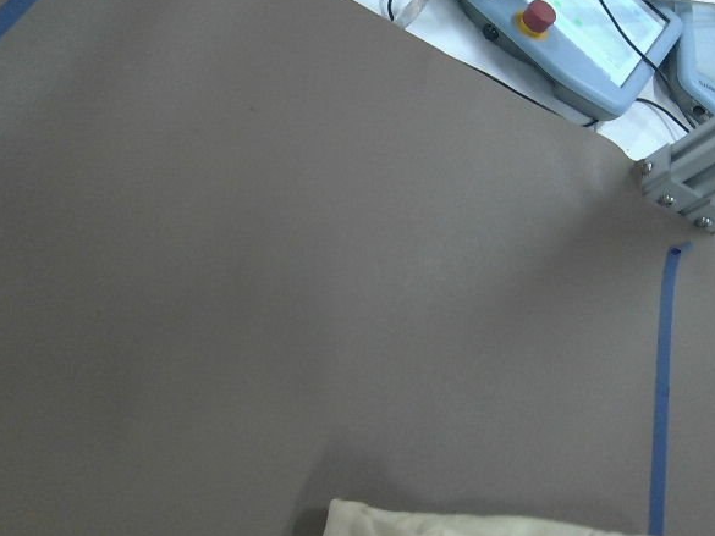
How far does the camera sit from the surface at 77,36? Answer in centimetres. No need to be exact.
In this image, the depth of the surface at 77,36 is roughly 28 cm.
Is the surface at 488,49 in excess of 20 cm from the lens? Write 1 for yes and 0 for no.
1
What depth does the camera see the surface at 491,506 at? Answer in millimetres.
The surface at 491,506 is at a depth of 264 mm.
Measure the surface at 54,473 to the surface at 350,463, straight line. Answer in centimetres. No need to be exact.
In the real scene, the surface at 54,473 and the surface at 350,463 are separated by 12 cm, point to point.
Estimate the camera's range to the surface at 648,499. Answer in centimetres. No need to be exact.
From the lens, the surface at 648,499 is about 30 cm away.
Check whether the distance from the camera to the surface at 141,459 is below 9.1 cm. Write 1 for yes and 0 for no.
0
